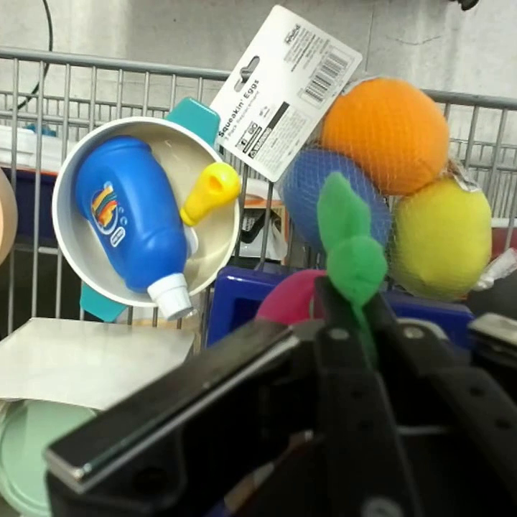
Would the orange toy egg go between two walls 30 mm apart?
nope

